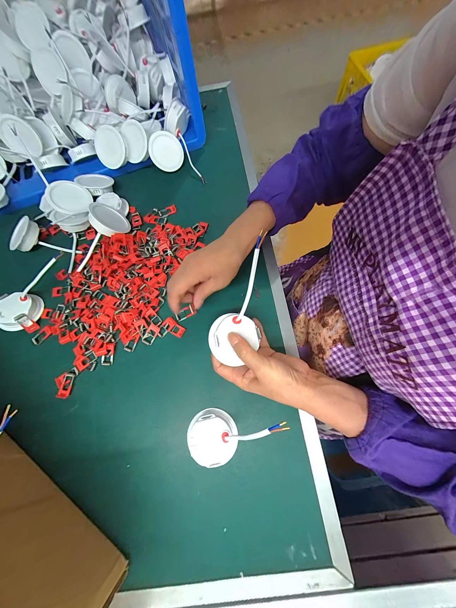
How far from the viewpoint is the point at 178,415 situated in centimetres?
31.5

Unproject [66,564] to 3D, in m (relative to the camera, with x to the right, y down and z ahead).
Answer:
(-0.168, 0.271, 0.213)

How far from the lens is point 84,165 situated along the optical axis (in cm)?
46.1

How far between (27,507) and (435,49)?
610 mm

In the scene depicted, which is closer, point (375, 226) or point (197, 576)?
point (375, 226)

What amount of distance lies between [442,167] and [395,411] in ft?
0.76

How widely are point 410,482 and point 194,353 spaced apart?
29.8 centimetres

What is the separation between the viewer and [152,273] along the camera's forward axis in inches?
14.83

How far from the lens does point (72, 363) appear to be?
1.131 ft

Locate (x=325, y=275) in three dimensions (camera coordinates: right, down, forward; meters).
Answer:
(0.157, -0.045, 0.330)

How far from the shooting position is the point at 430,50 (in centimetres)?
17.7

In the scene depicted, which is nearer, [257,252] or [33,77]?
[257,252]

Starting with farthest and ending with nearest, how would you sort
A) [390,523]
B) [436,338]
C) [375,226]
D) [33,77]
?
[33,77] > [390,523] > [375,226] > [436,338]

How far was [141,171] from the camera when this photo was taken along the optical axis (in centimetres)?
47.2

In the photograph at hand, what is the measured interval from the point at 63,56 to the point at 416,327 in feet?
2.50

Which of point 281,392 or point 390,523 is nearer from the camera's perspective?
point 281,392

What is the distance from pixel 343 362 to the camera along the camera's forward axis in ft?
0.95

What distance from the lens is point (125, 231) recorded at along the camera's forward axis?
39.0 cm

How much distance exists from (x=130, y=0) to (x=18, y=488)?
2.987 feet

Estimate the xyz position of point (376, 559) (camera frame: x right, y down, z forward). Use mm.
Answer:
(198, 340, 272)

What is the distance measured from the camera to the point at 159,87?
1.567ft

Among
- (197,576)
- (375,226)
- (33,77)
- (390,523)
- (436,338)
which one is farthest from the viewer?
(33,77)

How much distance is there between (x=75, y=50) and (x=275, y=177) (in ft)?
1.73
